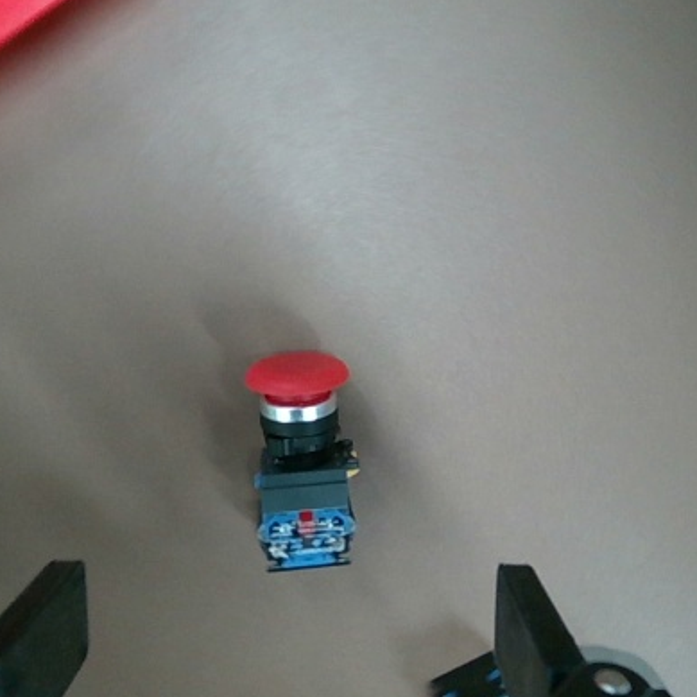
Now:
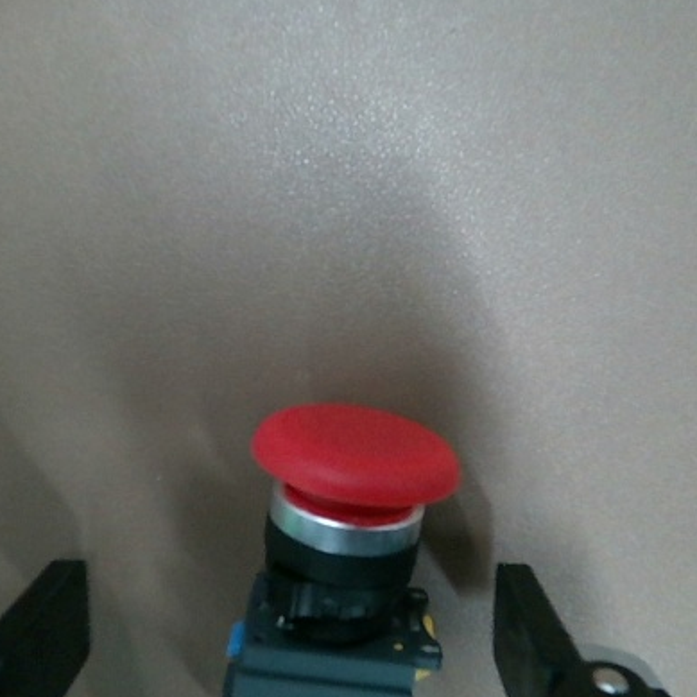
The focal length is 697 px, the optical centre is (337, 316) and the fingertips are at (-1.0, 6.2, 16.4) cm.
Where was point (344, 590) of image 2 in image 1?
[304, 439]
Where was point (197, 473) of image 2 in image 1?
[216, 404]
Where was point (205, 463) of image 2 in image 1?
[219, 397]
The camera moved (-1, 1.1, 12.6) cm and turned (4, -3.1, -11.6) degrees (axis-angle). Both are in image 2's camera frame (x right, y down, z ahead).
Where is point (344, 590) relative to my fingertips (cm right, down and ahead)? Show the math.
Match in image 1: (304, 439)
Lens distortion: small
With the camera's turn undone = (304, 439) rotated by (-4, 3.1, 11.6) degrees = (312, 484)
Parallax in y = 484 - 590 = -106 px
Pixels from centre = 484 - 316 = 168 px
Depth = (focal length * move down - pixels from centre * move ahead) / parallax = (697 * 1.1 - 168 * 12.6) / (-106) = (766.7 - 2116.8) / (-106) = -1350.1 / (-106) = 12.7 cm
Right of the camera = (x - centre x) * depth / focal length = (344 - 337) * 12.7 / 697 = 0.1 cm
Down from the camera = (y - centre y) * depth / focal length = (590 - 316) * 12.7 / 697 = 5.0 cm
Offset = (right, down, depth) - fingertips = (0.1, 5.0, 12.7) - (-1.0, 6.2, 16.4) = (1.1, -1.2, -3.7) cm
Would closing now pinch that exact spot? maybe
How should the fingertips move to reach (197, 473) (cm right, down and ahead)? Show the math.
Match in image 1: (216, 404)
Lens distortion: small
With the camera's turn undone = (216, 404) rotated by (-4, 3.1, 11.6) degrees = (233, 430)
Parallax in y = 430 - 473 = -43 px
Pixels from centre = 430 - 316 = 114 px
Depth = (focal length * move down - pixels from centre * move ahead) / parallax = (697 * 1.1 - 114 * 12.6) / (-43) = (766.7 - 1436.4) / (-43) = -669.7 / (-43) = 15.6 cm
Right of the camera = (x - centre x) * depth / focal length = (197 - 337) * 15.6 / 697 = -3.1 cm
Down from the camera = (y - centre y) * depth / focal length = (473 - 316) * 15.6 / 697 = 3.5 cm
Offset = (right, down, depth) - fingertips = (-3.1, 3.5, 15.6) - (-1.0, 6.2, 16.4) = (-2.1, -2.7, -0.8) cm
Would closing now pinch that exact spot? no
